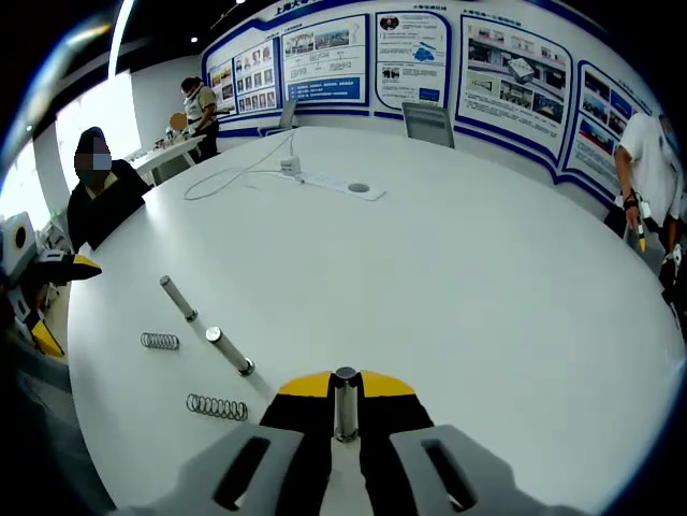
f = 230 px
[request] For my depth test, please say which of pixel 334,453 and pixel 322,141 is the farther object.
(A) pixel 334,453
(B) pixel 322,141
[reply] (B) pixel 322,141
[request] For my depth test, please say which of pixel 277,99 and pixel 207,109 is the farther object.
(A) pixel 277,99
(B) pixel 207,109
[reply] (A) pixel 277,99
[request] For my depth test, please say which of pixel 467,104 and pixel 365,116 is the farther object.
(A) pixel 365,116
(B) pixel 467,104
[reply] (A) pixel 365,116
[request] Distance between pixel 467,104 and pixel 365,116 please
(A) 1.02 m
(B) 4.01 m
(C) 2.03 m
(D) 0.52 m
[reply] (A) 1.02 m
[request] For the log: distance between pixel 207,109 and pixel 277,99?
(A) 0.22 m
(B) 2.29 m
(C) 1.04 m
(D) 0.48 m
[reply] (C) 1.04 m
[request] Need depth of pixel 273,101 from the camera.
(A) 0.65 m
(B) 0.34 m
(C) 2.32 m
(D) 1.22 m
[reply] (C) 2.32 m
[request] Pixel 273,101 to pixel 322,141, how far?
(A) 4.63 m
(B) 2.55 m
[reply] (B) 2.55 m
